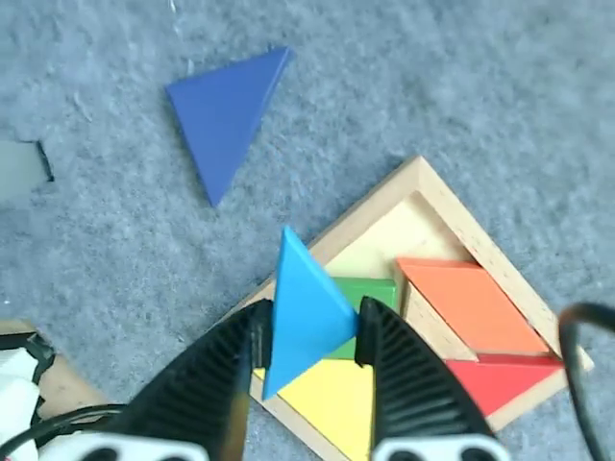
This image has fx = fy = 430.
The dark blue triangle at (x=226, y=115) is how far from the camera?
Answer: 15.2 centimetres
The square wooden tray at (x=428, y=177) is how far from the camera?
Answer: 15.9 centimetres
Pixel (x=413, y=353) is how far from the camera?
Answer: 10.0 centimetres
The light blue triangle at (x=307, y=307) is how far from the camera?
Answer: 11.6 centimetres
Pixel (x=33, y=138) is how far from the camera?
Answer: 16.5 centimetres
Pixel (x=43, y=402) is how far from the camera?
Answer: 20.7 centimetres
